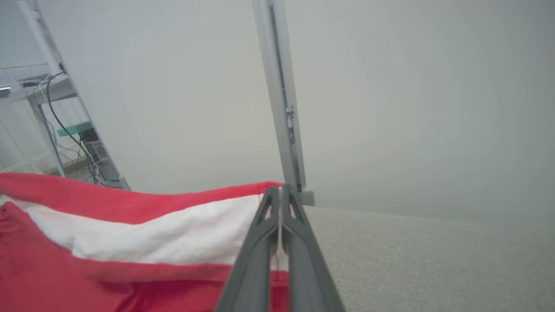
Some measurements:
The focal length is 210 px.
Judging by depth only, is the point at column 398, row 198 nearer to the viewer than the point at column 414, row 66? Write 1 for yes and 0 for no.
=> 0
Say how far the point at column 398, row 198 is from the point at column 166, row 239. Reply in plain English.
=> Going straight from the point at column 398, row 198 to the point at column 166, row 239 covers 60.0 centimeters.
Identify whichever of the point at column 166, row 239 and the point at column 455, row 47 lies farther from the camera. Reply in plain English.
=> Of the two, the point at column 166, row 239 and the point at column 455, row 47, the farther is the point at column 455, row 47.
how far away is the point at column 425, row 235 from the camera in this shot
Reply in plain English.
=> Measured from the camera, the point at column 425, row 235 is 28.5 centimeters away.
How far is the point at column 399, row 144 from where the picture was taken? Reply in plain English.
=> Along the camera's viewing axis, the point at column 399, row 144 is 51.2 centimeters out.
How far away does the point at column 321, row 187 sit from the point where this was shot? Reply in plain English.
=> Judging by eye, the point at column 321, row 187 is 66.7 centimeters from the camera.
